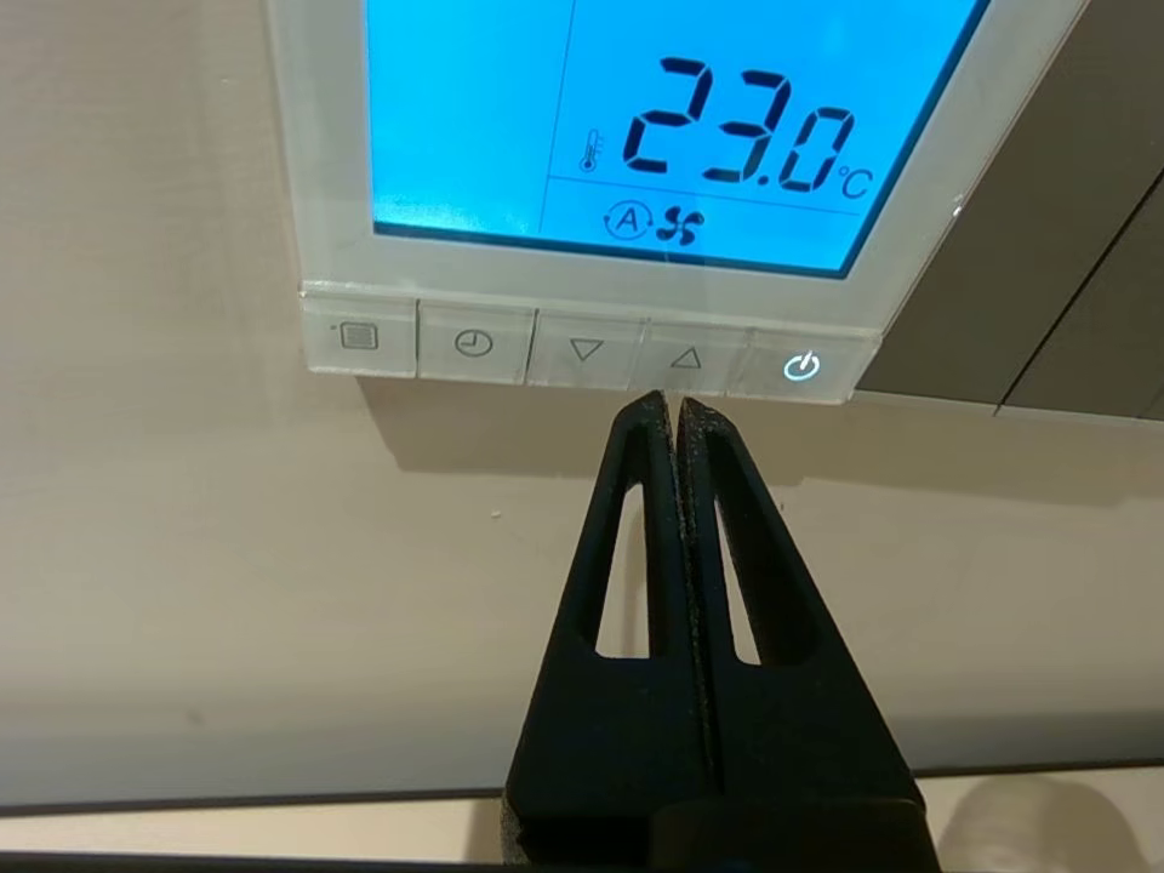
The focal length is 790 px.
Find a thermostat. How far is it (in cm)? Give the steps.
Position in the image: (342, 260)
Edges: (294, 202), (965, 202)
Apparent size = 965 - 294 = 671 px
Real size ≈ 8.6 cm
Depth = focal length · real size / apparent size = 790 · 8.6 / 671 = 10.1 cm
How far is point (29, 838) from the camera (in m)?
0.221
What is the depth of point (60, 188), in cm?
10.9
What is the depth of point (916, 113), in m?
0.095
